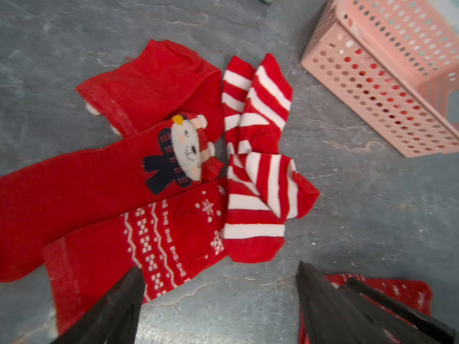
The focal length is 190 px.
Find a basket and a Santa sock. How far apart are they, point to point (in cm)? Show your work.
Basket: pixel (370, 30), depth ≈ 38.9 cm
Santa sock: pixel (165, 238), depth ≈ 19.6 cm
Offset across the image ≈ 48.2 cm
Depth offset = 38.9 - 19.6 = 19.3 cm
Straight-line distance = √(offset across the image² + depth offset²) = √(48.2² + 19.3²) = 51.9 cm
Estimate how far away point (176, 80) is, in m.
0.22
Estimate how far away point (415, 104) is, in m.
0.27
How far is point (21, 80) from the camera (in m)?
0.19
